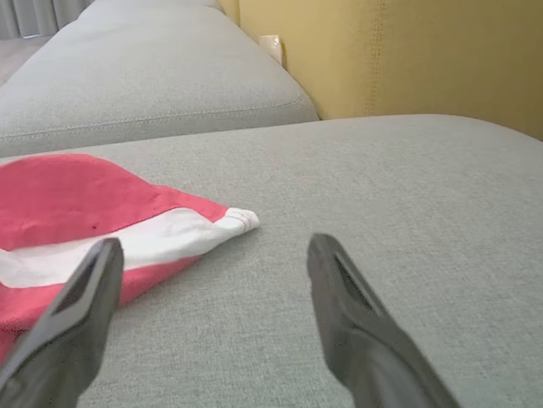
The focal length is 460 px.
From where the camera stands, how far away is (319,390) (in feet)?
0.679

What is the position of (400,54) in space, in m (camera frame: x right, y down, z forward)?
(0.165, -0.194, 0.623)

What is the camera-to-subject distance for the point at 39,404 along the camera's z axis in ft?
0.210

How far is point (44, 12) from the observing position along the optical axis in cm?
339.0

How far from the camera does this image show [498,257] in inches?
11.48

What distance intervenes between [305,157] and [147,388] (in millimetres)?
261

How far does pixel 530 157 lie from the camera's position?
16.99 inches

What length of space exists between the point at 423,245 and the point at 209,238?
0.438 ft

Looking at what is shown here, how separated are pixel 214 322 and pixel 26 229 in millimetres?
116

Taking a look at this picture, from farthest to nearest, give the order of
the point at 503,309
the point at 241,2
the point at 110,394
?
1. the point at 241,2
2. the point at 503,309
3. the point at 110,394

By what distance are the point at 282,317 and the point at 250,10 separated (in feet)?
4.282

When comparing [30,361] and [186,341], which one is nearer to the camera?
[30,361]

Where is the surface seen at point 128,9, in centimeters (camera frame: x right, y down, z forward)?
(-45.5, -62.0, 141.8)

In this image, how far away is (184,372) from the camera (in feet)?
0.684

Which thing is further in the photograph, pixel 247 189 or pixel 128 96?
pixel 128 96

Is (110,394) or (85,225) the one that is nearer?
(110,394)

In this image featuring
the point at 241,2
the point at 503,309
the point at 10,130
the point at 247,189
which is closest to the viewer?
the point at 503,309

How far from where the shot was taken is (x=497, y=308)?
0.255 m

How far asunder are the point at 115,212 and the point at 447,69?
526mm

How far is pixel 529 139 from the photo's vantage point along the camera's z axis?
48.9 centimetres

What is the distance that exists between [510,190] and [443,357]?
0.191 metres

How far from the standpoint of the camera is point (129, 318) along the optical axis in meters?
0.232

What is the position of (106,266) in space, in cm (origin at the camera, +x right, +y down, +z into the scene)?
(-3.5, 1.3, 9.3)
